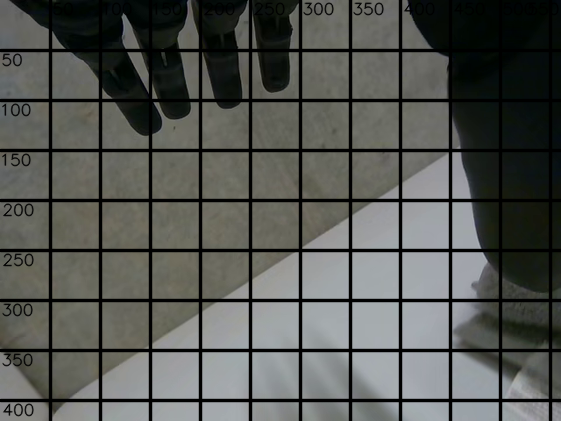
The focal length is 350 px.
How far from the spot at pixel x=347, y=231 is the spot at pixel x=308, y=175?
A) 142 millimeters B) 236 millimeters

A

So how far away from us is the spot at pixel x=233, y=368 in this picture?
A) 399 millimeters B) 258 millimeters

A

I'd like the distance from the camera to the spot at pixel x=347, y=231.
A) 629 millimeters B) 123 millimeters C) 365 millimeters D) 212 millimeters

A

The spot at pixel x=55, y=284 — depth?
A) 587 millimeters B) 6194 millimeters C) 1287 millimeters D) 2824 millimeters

A

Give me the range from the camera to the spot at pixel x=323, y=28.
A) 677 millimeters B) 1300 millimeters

A

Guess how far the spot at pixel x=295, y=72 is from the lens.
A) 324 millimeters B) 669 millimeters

B

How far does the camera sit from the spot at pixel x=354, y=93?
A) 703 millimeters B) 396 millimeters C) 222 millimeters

A

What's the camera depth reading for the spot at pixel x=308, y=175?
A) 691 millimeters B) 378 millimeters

A

